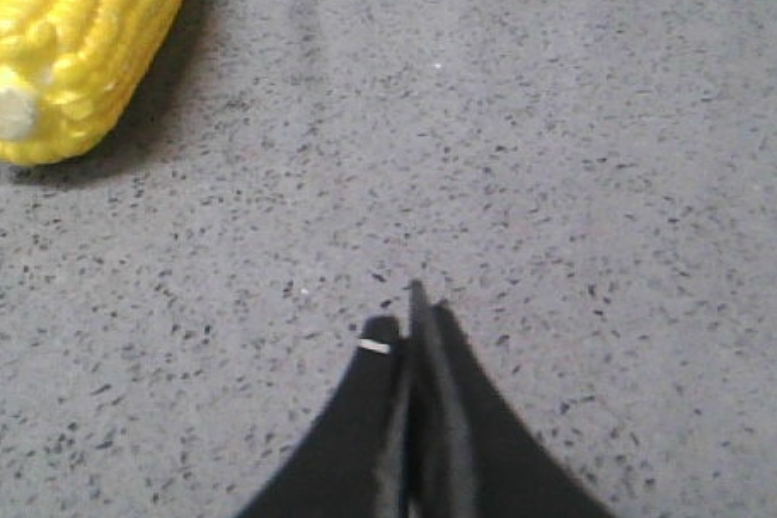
how far ahead of the gripper tips is the corn along its axis
No need to be exact.
Answer:
111 mm along the approach axis.
Does the corn lie left or right of the jaws?
Answer:
Going by the photo, left.
